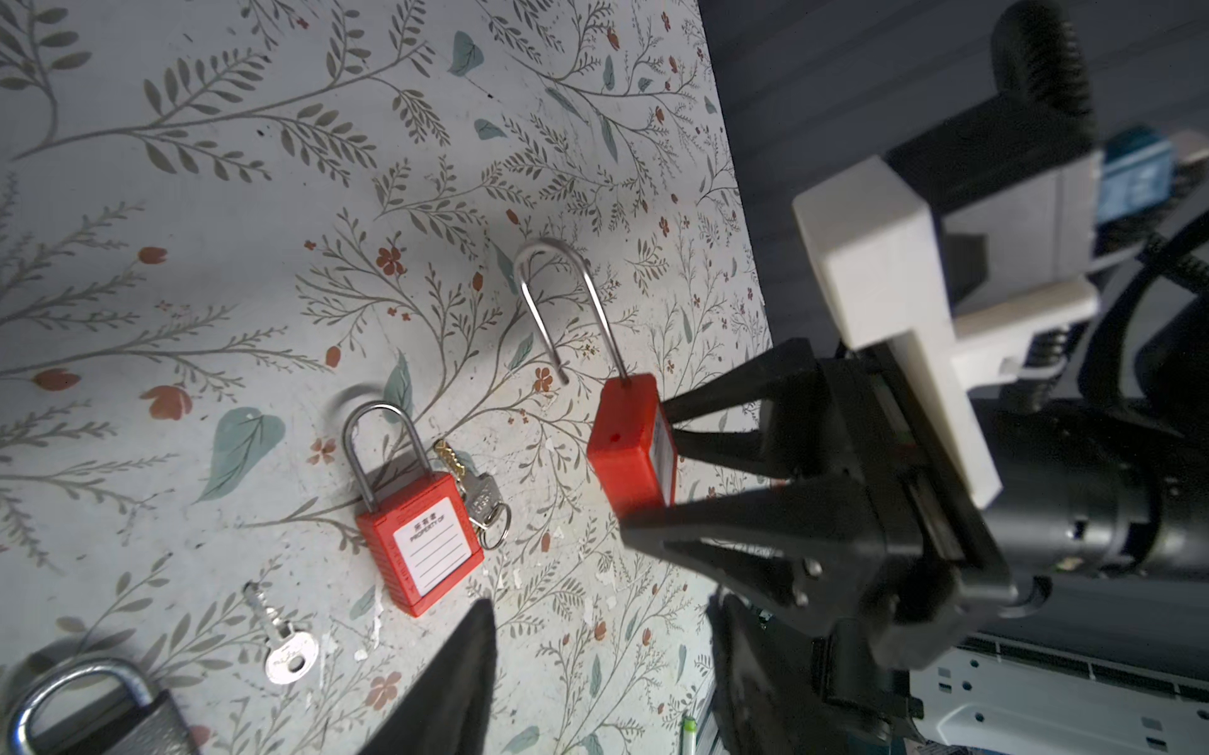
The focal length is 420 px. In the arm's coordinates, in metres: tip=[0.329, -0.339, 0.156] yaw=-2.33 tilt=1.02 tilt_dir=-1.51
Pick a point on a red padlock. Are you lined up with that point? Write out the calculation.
Red padlock: at (422, 541)
Spot straight below the gripper: (373, 555)
Error right in the image ≈ 0.017 m
Error up in the image ≈ 0.004 m
Image right, in the arm's axes = (cos(yaw), sin(yaw)) = (cos(-2.33), sin(-2.33)) = (-0.688, -0.725)
Image up, in the arm's axes = (-sin(yaw), cos(yaw)) = (0.725, -0.688)
Move = error right × image right + error up × image up = 0.017 × (-0.688, -0.725) + 0.004 × (0.725, -0.688) = (-0.009, -0.015) m
Target = tip + move = (0.329, -0.339) + (-0.009, -0.015) = (0.320, -0.354) m
Distance to move = √((-0.009)² + (-0.015)²) = 0.017 m
Lined up (within 0.02 m)? 0.017 < 0.02, so yes
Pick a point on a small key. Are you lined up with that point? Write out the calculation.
Small key: at (291, 643)
Spot straight below the gripper: (373, 555)
Error right in the image ≈ -0.021 m
Error up in the image ≈ -0.028 m
Image right, in the arm's axes = (cos(yaw), sin(yaw)) = (cos(-2.33), sin(-2.33)) = (-0.688, -0.725)
Image up, in the arm's axes = (-sin(yaw), cos(yaw)) = (0.725, -0.688)
Move = error right × image right + error up × image up = -0.021 × (-0.688, -0.725) + (-0.028) × (0.725, -0.688) = (-0.006, 0.034) m
Target = tip + move = (0.329, -0.339) + (-0.006, 0.034) = (0.323, -0.305) m
Distance to move = √((-0.006)² + 0.034²) = 0.035 m
Lined up (within 0.02 m)? 0.035 ≥ 0.02, so no
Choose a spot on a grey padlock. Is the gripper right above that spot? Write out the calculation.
Grey padlock: at (148, 732)
Spot straight below the gripper: (373, 555)
Error right in the image ≈ -0.058 m
Error up in the image ≈ -0.040 m
Image right, in the arm's axes = (cos(yaw), sin(yaw)) = (cos(-2.33), sin(-2.33)) = (-0.688, -0.725)
Image up, in the arm's axes = (-sin(yaw), cos(yaw)) = (0.725, -0.688)
Move = error right × image right + error up × image up = -0.058 × (-0.688, -0.725) + (-0.040) × (0.725, -0.688) = (0.011, 0.070) m
Target = tip + move = (0.329, -0.339) + (0.011, 0.070) = (0.340, -0.269) m
Distance to move = √(0.011² + 0.070²) = 0.071 m
Lined up (within 0.02 m)? 0.071 ≥ 0.02, so no
